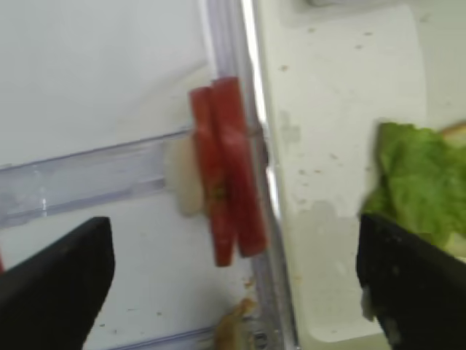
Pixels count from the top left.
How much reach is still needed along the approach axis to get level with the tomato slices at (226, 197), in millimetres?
48
